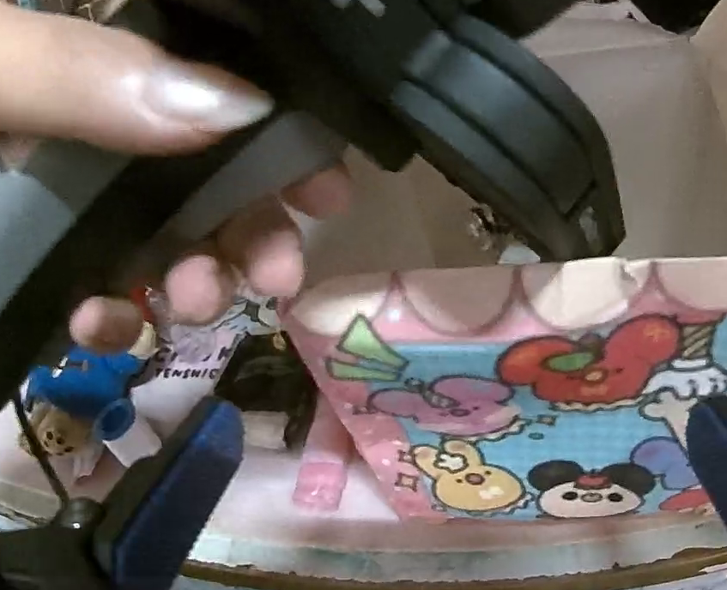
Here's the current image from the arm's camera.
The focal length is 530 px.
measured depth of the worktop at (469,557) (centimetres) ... 20
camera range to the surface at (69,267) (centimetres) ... 8
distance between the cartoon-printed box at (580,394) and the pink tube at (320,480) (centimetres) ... 15
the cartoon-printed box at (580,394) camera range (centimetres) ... 13
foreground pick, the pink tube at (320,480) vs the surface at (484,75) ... surface at (484,75)
